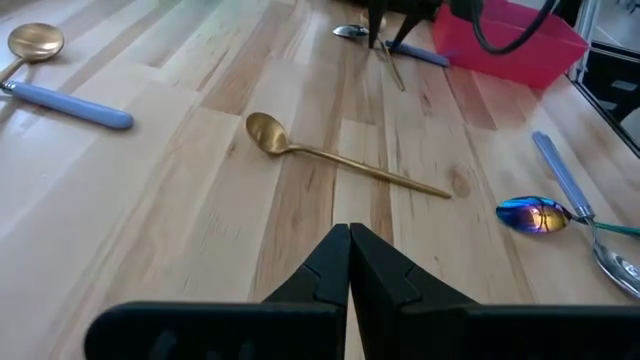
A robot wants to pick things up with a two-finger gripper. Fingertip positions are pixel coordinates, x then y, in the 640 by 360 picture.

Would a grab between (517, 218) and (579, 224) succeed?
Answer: No

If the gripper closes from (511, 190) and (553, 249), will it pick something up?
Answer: Yes

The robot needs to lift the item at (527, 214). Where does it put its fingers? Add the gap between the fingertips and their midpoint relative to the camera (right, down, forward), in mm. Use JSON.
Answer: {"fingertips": [[519, 194], [547, 244]], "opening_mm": 51, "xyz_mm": [173, 29, 264]}

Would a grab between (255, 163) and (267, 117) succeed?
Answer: Yes

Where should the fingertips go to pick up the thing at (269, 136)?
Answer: [[219, 134], [309, 141]]

